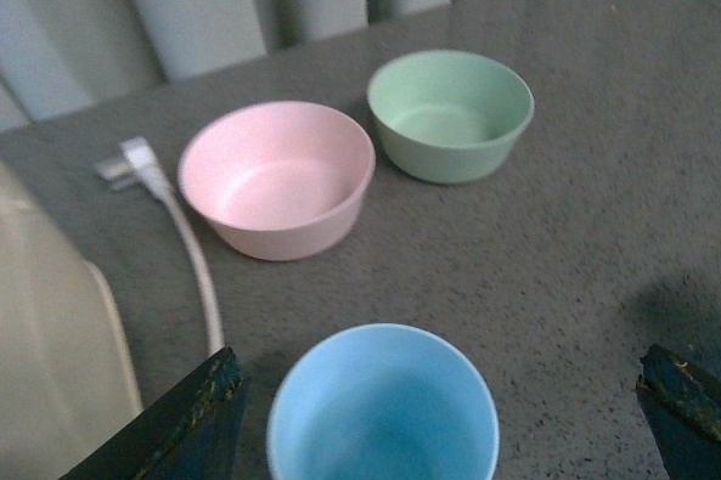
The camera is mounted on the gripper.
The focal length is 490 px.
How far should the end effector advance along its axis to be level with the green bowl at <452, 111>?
About 32.6cm along the axis.
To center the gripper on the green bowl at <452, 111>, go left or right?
Right for the green bowl at <452, 111>.
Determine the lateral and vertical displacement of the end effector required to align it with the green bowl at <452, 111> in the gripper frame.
The gripper should go 4.5cm right and 3.1cm down.
